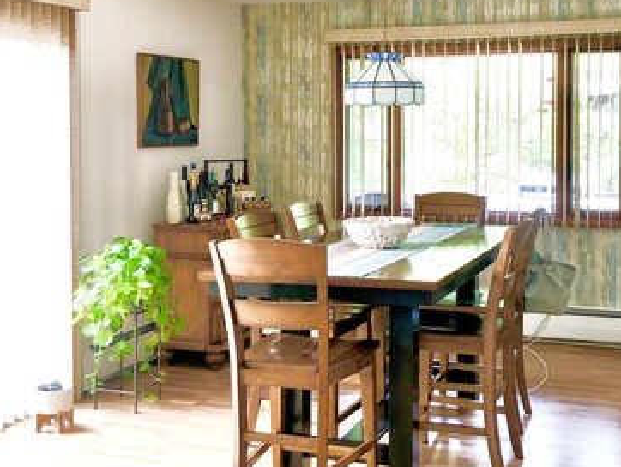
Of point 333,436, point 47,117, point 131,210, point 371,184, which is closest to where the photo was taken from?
point 333,436

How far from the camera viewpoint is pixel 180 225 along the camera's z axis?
18.2ft

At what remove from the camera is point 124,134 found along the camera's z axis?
5.45 m

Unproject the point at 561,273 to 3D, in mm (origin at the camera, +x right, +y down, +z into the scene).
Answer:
(1388, 224, 4889)

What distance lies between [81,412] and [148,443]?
2.22 feet

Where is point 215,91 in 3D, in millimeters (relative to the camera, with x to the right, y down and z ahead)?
(-680, -1017, 6458)

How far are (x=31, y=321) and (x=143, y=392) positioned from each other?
2.57ft

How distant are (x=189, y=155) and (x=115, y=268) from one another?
174 centimetres

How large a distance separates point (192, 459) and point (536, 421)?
1.65 meters

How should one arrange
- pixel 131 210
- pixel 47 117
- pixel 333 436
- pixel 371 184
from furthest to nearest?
pixel 371 184 → pixel 131 210 → pixel 47 117 → pixel 333 436

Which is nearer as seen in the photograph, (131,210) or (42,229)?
(42,229)

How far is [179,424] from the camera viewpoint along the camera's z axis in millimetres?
4518

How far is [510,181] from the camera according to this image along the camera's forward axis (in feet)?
20.1

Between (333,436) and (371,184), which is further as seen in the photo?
(371,184)

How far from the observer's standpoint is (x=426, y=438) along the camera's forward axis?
418 centimetres

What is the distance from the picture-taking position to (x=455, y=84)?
6.22 metres

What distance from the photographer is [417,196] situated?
563 cm

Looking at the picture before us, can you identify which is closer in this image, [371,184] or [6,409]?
[6,409]

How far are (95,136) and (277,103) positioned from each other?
1920 millimetres

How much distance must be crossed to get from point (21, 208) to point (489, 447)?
2550mm

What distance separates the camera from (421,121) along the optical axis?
6362 mm

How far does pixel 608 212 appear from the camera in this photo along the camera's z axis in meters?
5.91

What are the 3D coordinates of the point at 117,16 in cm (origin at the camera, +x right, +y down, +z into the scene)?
(-114, -129, 534)
